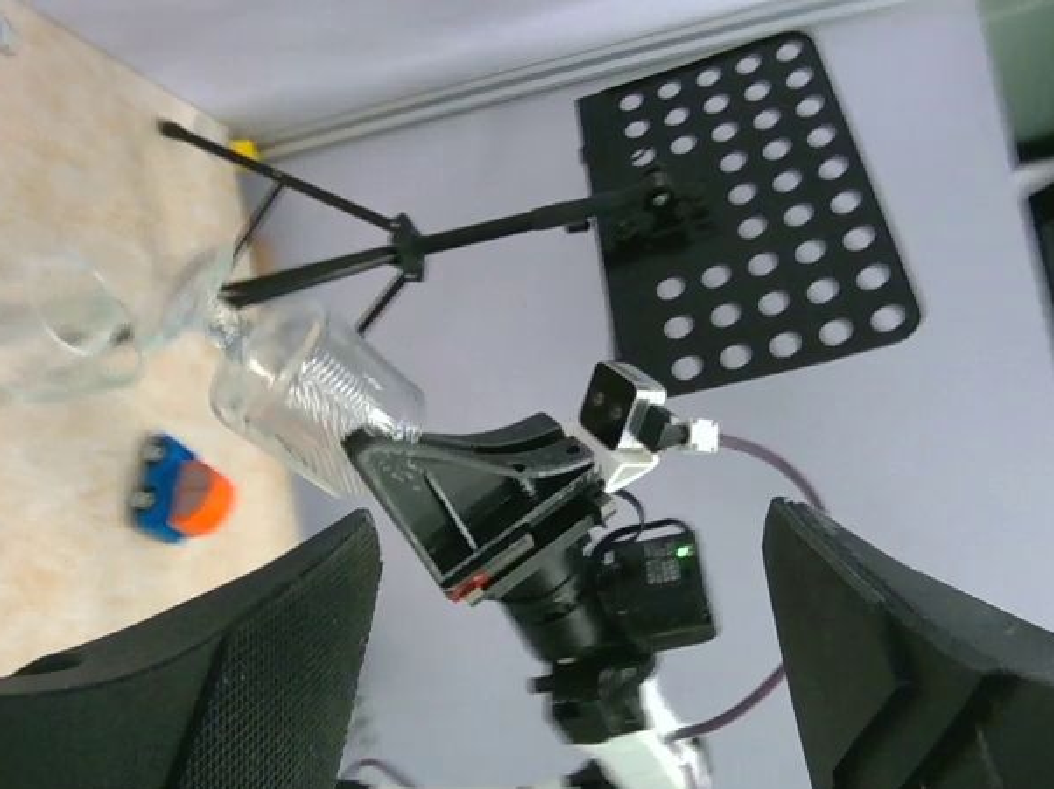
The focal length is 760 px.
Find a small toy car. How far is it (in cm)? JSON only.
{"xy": [179, 502], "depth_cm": 67.7}
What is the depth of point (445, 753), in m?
1.001
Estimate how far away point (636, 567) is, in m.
0.435
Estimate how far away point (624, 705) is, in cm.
47.4
